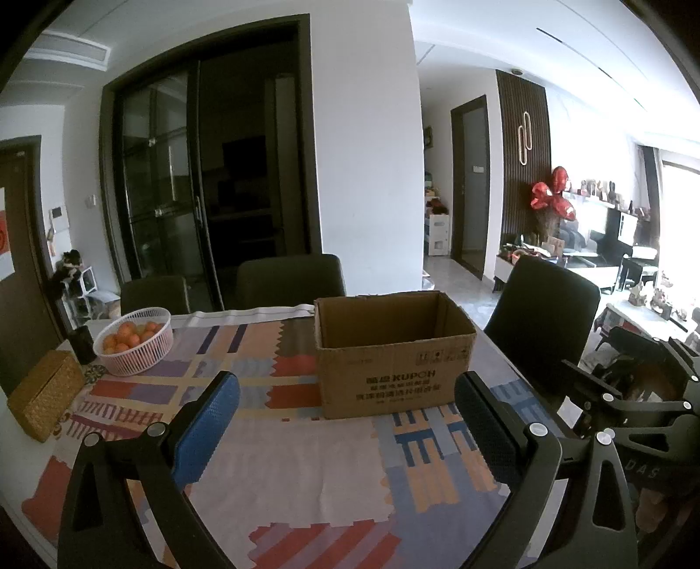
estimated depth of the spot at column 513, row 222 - 225 cm.
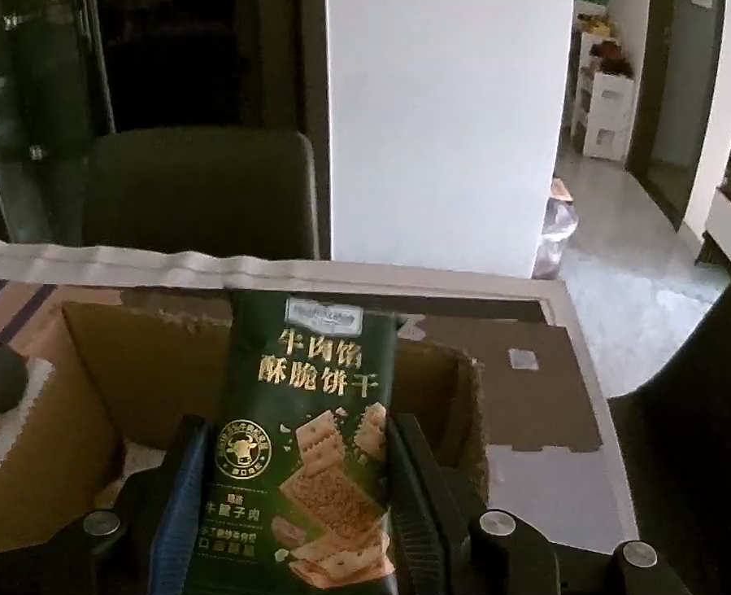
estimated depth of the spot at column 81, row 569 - 6 cm.
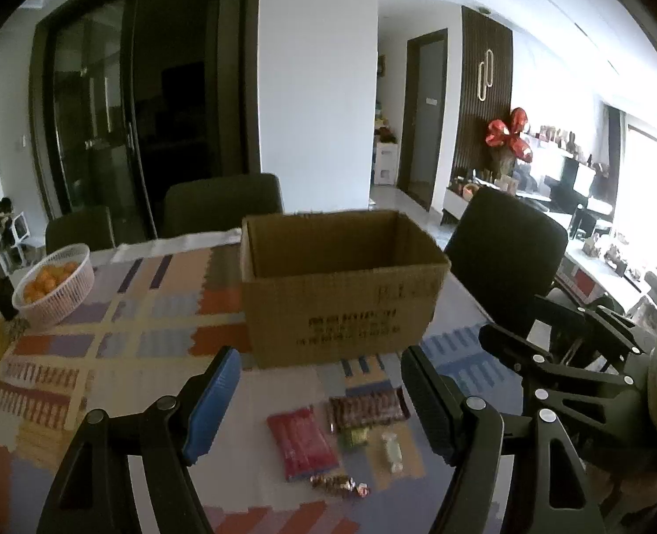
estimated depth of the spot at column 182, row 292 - 46 cm.
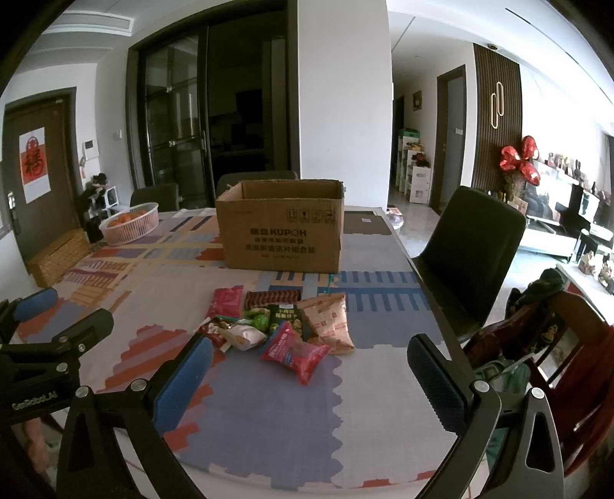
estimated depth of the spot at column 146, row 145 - 154 cm.
